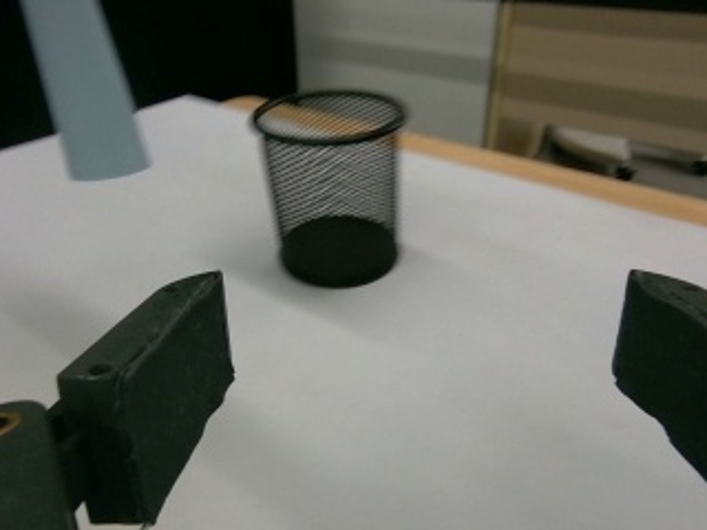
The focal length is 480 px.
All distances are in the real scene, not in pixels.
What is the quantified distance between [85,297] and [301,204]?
0.489 feet

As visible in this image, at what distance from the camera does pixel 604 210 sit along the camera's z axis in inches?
14.67

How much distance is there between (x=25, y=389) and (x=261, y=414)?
4.75 inches

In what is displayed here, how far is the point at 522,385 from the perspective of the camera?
0.766 feet

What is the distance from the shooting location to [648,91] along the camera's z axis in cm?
119.2

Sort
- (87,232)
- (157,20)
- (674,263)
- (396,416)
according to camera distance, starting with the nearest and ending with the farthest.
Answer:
(396,416)
(674,263)
(87,232)
(157,20)

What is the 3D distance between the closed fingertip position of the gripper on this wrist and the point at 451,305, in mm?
179

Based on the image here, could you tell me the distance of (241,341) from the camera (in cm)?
26.7

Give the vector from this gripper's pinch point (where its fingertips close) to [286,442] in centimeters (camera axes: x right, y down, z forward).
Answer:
(-4.5, 7.0, 10.1)

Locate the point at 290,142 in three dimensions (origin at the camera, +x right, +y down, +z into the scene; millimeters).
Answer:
(-32, -64, 251)

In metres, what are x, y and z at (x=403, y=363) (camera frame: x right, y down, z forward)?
(0.026, 0.051, 0.249)

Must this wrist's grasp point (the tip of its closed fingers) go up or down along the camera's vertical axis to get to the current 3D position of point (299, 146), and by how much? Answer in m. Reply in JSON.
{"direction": "up", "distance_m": 0.070}

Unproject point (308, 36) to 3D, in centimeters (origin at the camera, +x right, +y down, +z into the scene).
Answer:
(-15.7, -80.5, 169.6)

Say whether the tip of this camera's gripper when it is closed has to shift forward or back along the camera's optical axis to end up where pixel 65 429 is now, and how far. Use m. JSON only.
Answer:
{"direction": "back", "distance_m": 0.045}

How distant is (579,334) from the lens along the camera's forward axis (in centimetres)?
26.0

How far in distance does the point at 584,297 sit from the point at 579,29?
121.1cm

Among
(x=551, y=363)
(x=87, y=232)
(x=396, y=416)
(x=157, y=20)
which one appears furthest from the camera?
(x=157, y=20)

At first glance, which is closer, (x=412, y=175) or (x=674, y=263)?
(x=674, y=263)

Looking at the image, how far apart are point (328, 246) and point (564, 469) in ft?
0.560

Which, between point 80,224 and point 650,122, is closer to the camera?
point 80,224

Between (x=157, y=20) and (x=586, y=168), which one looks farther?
(x=586, y=168)

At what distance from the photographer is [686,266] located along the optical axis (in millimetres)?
308

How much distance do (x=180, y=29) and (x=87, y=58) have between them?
44.02 inches

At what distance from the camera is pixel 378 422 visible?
219mm

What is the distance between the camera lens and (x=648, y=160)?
1870 millimetres

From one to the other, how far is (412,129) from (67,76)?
155.9 centimetres

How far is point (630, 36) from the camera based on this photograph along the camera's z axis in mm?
1153
